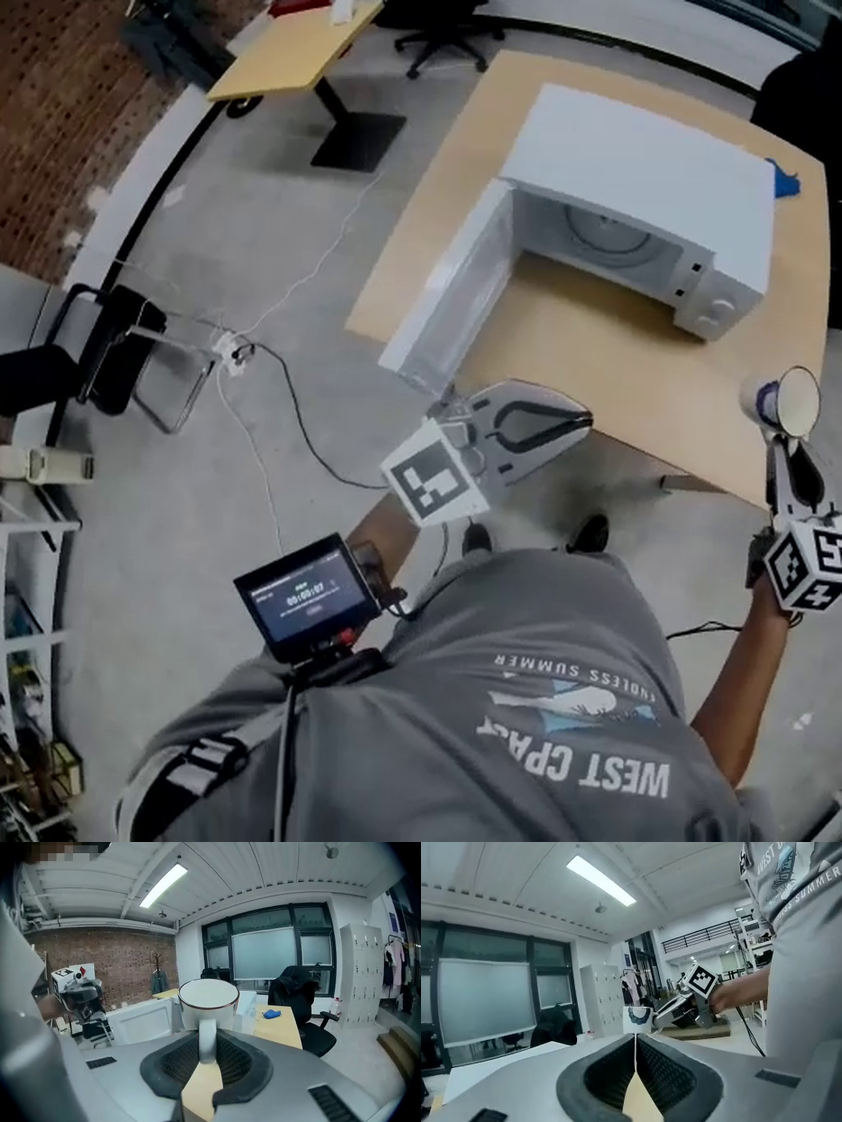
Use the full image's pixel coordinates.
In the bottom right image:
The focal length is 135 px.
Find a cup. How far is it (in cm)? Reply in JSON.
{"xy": [636, 1016], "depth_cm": 31.5}
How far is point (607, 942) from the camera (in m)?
4.071
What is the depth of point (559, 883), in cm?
176.0
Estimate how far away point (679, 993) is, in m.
0.364
